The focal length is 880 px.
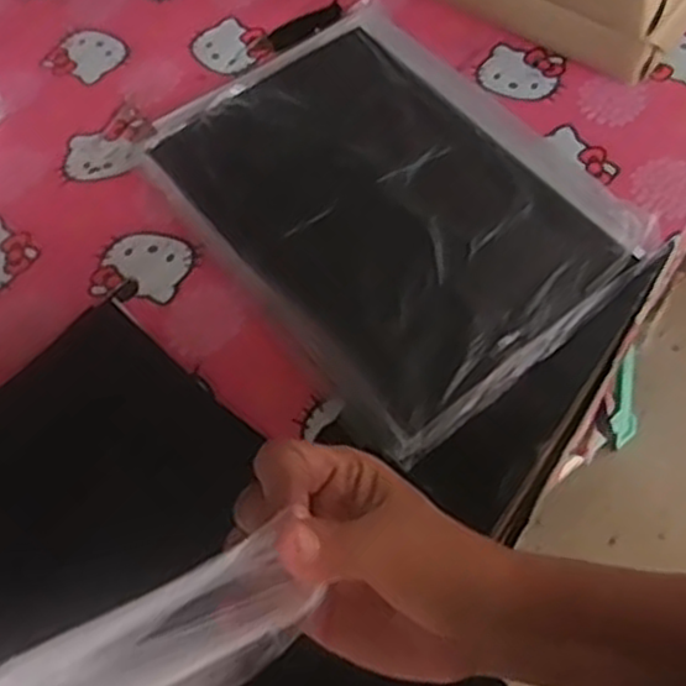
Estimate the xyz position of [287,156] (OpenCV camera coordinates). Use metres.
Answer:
(-0.051, -0.173, 0.795)

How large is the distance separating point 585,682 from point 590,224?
1.420ft

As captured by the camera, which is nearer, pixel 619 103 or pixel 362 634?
pixel 362 634

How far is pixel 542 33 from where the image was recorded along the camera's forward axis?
2.804ft

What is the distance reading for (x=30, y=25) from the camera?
0.956 m

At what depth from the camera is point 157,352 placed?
25.46 inches

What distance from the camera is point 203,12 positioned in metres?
0.937

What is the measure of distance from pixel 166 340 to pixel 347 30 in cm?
37.5

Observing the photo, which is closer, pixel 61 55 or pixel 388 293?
pixel 388 293

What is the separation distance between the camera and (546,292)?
70.5 cm

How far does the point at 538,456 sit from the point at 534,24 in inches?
17.73

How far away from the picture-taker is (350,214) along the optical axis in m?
0.756

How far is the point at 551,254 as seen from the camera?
2.376 ft

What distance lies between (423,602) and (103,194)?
576 mm

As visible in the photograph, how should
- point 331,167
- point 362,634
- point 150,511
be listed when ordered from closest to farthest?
point 362,634, point 150,511, point 331,167

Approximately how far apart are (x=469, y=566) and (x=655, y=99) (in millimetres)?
618

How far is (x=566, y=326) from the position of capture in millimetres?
697

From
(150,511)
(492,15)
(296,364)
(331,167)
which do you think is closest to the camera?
(150,511)

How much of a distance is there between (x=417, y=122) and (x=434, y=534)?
1.713 feet

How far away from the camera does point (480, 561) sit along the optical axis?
1.228 ft

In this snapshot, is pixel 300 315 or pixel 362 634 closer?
pixel 362 634

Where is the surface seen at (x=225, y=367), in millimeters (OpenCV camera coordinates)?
(-93, 17, 722)

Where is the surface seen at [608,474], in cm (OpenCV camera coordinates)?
(47.4, 22.7, 158.1)
